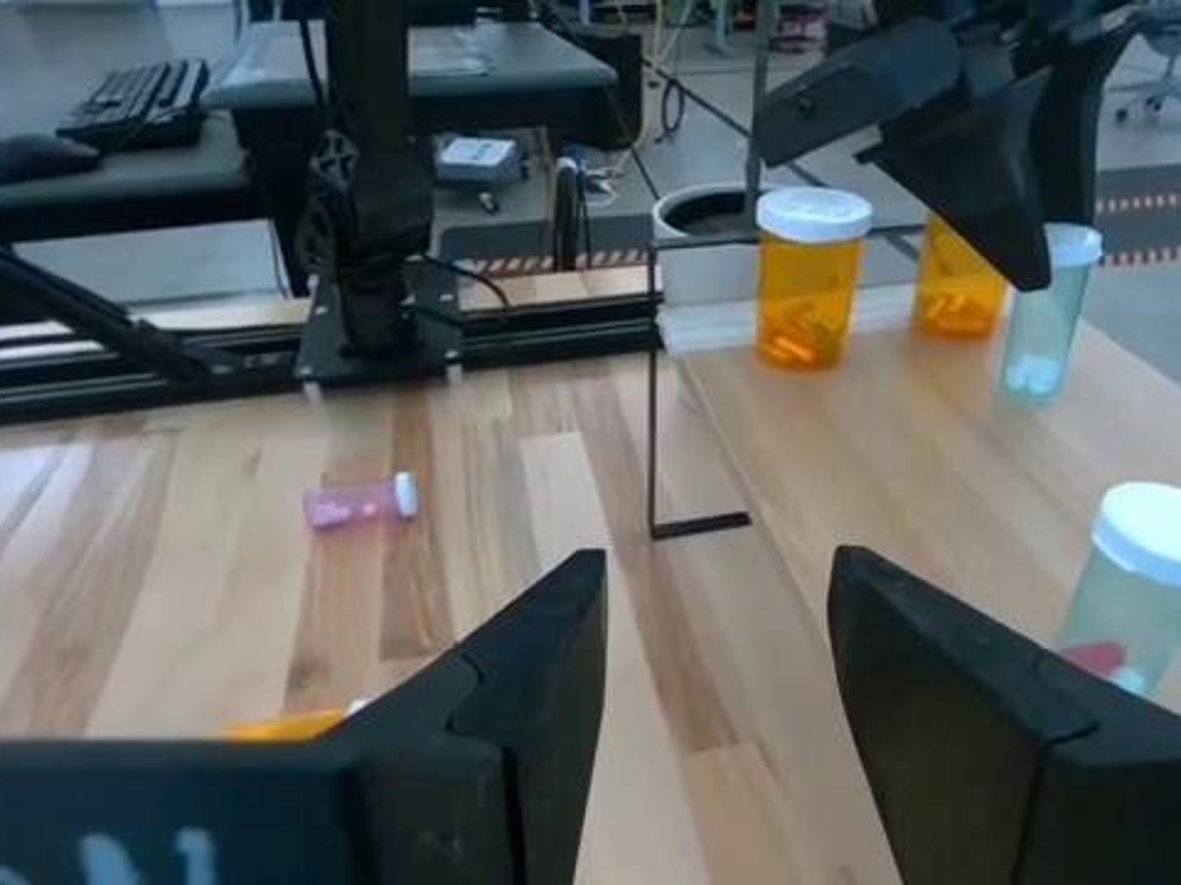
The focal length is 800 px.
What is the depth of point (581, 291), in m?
0.752
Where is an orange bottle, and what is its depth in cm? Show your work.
Pixel: (815, 279)
Edges: (814, 188), (814, 367)
Span in pixels = 367 - 188 = 179 px
True span ≈ 7.4 cm
Depth = focal length * true span / span in pixels = 800 * 7.4 / 179 = 33.1 cm
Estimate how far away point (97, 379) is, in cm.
59.6
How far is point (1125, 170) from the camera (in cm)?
374.7
